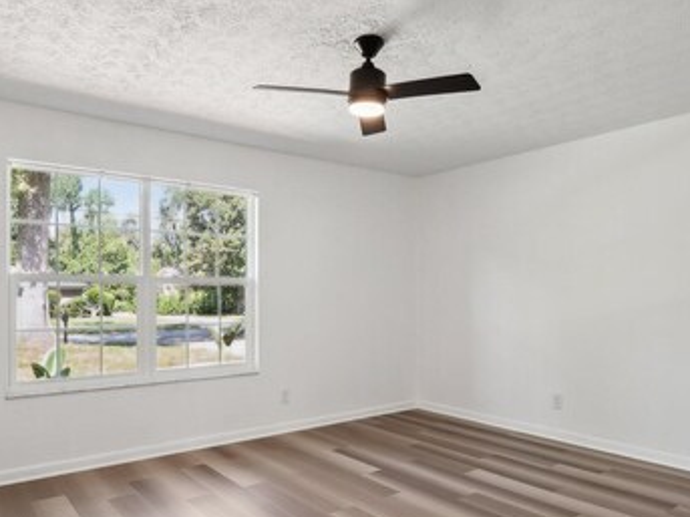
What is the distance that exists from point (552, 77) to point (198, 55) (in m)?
2.16

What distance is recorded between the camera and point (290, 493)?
3.45m

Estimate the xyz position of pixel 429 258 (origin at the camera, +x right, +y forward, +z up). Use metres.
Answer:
(0.95, 6.14, -0.01)

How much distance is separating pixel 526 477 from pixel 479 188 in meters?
2.94

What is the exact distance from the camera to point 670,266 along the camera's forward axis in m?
4.22

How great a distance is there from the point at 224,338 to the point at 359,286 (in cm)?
161

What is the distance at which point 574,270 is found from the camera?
4.80 m

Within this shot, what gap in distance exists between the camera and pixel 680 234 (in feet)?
13.7

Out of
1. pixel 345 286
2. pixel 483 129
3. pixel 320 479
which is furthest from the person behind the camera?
pixel 345 286

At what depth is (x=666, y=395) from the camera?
417 centimetres

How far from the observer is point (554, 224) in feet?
16.3

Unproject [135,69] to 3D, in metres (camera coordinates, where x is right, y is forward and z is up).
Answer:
(-1.25, 3.24, 1.12)

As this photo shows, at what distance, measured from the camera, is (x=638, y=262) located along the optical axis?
440 centimetres

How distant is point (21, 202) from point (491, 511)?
3.84 m

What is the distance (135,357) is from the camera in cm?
431

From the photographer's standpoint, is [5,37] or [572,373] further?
[572,373]

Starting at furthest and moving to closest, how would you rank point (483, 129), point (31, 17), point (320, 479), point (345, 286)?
point (345, 286) → point (483, 129) → point (320, 479) → point (31, 17)

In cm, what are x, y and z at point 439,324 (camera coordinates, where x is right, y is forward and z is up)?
(104, 598, -75)

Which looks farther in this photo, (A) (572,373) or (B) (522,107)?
(A) (572,373)

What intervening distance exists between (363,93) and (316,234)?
2.80 metres

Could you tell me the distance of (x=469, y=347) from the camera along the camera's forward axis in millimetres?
5620

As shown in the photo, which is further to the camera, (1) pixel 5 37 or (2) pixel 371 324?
(2) pixel 371 324

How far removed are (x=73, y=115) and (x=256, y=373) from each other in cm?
259
